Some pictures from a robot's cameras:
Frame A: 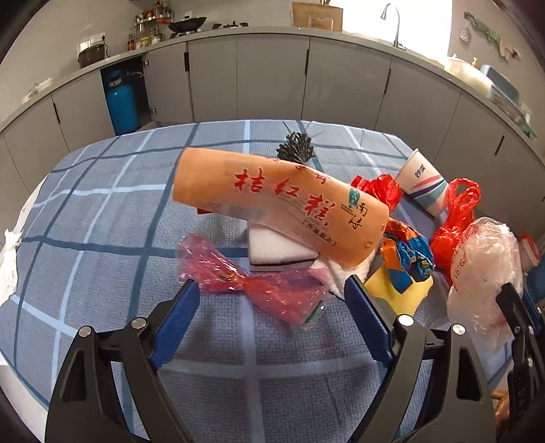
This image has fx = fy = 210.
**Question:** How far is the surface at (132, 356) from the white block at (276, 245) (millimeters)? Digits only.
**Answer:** 134

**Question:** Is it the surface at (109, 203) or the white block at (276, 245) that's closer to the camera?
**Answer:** white block at (276, 245)

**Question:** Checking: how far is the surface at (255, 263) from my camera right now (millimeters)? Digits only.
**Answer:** 166

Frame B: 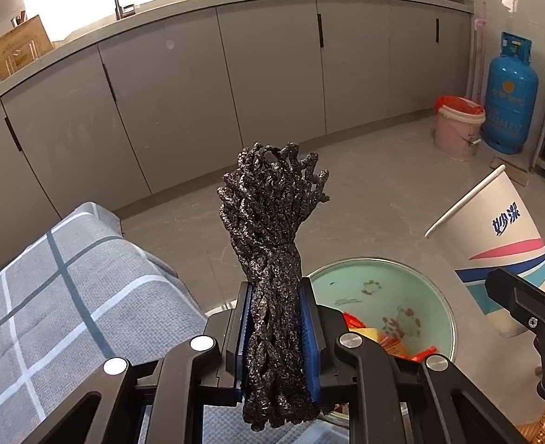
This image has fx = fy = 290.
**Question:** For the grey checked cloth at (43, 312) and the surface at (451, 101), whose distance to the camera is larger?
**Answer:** surface at (451, 101)

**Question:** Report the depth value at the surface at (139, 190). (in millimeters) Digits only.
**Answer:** 1078

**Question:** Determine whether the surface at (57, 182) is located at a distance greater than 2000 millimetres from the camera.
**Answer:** No

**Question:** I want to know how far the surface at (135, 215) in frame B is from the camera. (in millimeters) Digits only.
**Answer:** 1157

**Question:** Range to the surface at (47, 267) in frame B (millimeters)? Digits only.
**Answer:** 287

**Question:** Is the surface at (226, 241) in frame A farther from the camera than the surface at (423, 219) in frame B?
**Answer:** No

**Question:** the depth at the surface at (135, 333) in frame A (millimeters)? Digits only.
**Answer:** 59

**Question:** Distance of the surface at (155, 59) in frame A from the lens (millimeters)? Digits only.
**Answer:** 1041

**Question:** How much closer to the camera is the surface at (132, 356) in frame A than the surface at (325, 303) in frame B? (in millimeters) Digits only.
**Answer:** 357

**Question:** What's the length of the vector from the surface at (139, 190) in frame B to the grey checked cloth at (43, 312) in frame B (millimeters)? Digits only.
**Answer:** 917

